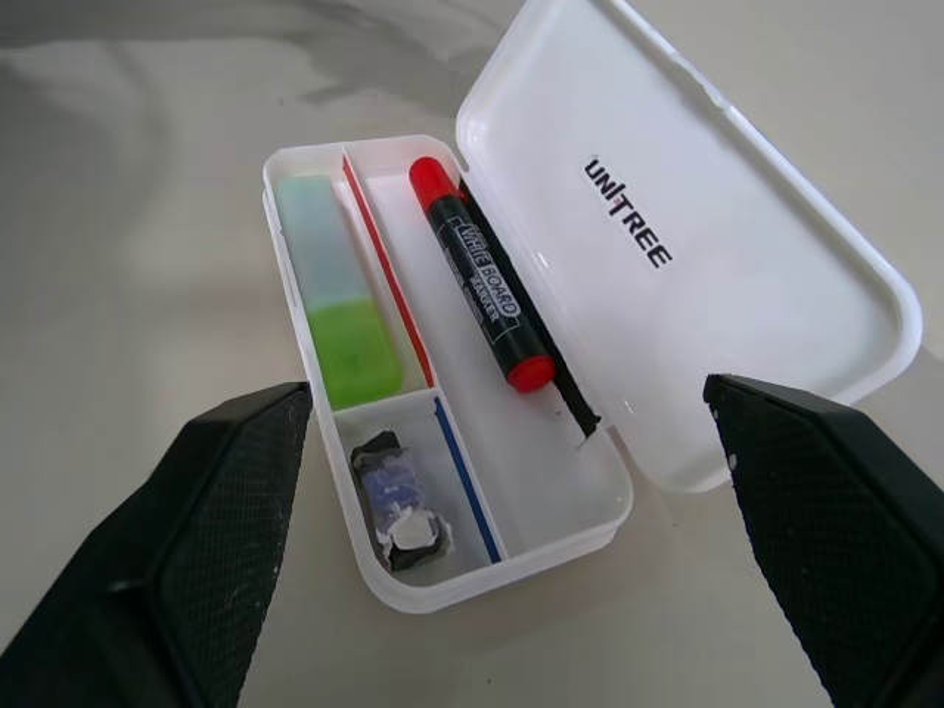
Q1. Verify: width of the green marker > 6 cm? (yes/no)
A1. No

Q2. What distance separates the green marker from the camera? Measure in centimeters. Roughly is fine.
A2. 20 cm

